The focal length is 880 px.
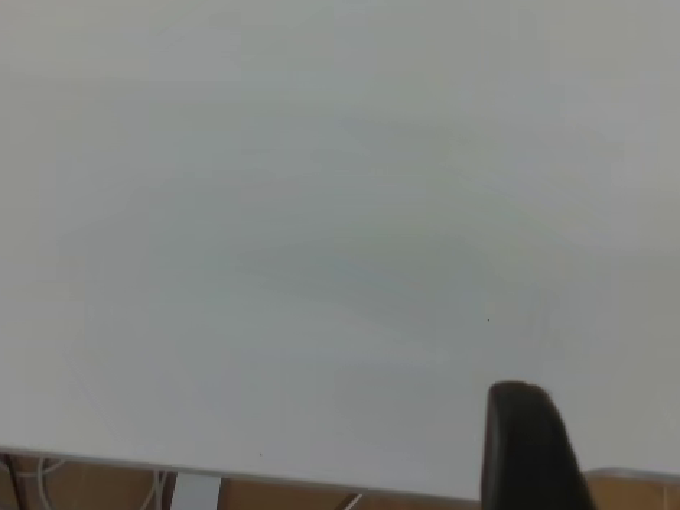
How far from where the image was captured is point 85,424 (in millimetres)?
465

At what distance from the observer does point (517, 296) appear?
502 millimetres

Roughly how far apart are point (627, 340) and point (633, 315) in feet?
0.051

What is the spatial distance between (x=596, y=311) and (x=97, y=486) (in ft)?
3.771

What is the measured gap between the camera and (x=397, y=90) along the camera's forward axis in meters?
0.558

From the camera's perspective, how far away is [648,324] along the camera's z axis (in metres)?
0.498

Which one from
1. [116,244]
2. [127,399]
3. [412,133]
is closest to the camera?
[127,399]

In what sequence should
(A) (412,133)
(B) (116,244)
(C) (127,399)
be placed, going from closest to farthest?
(C) (127,399)
(B) (116,244)
(A) (412,133)

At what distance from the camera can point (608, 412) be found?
0.476 metres

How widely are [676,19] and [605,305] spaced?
0.708 feet

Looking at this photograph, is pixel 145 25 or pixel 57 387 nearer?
pixel 57 387

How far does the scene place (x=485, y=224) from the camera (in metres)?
0.520

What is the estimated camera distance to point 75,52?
0.561 meters

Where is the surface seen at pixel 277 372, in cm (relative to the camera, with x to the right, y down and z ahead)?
(-3.4, 6.3, 47.9)

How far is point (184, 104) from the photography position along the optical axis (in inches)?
21.58

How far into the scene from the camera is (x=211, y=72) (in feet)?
1.833

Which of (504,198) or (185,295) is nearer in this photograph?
(185,295)

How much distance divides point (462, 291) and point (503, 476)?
40.8 cm

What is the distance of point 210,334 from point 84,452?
0.288ft

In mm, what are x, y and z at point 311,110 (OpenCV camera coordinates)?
(-18, -90, 549)

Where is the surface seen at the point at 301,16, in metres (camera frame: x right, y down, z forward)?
(-0.026, -0.157, 0.579)

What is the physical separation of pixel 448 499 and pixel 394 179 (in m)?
0.187
